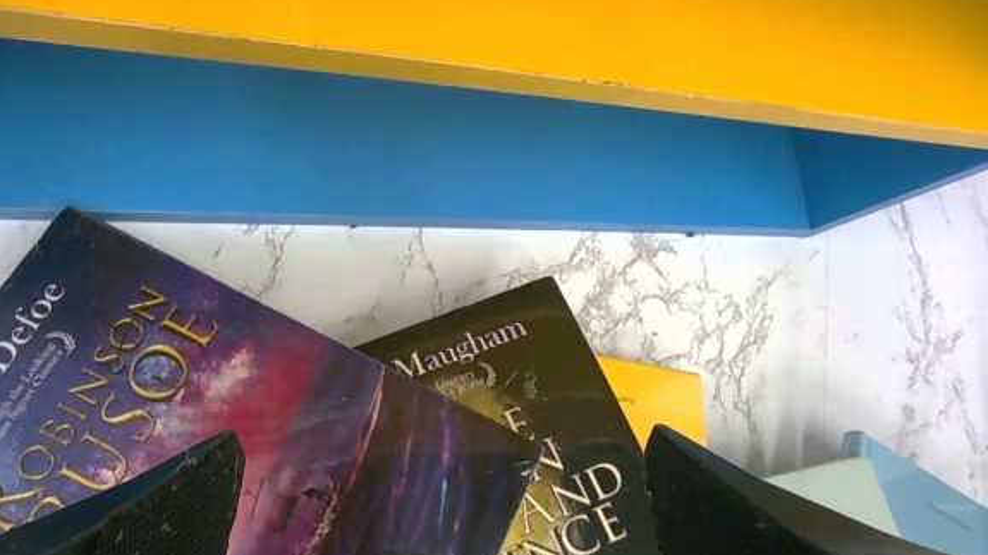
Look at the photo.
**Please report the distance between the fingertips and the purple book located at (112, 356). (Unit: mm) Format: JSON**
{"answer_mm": 167}

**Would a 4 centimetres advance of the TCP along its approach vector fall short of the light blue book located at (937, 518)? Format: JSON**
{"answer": true}

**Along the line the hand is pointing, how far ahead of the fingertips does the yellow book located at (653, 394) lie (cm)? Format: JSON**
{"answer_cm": 12.3}

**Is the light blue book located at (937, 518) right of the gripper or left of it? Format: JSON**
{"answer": "right"}

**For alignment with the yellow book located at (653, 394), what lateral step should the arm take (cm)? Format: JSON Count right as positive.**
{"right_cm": 10.8}

